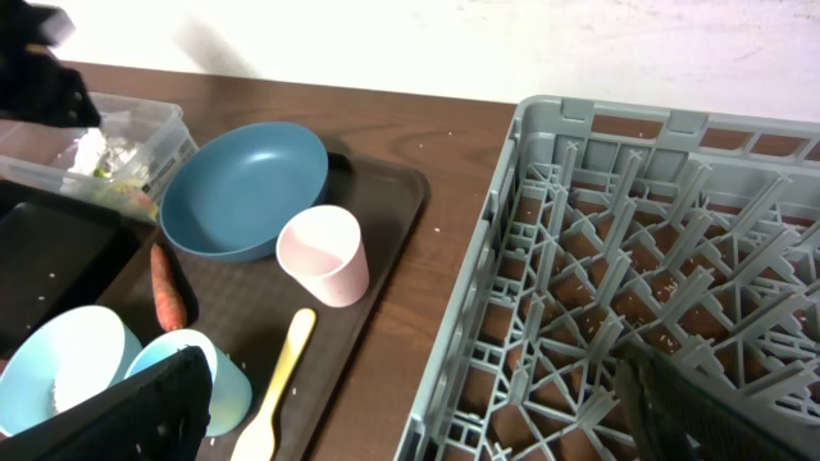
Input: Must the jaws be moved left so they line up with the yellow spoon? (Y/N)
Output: Y
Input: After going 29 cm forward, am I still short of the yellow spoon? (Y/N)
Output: N
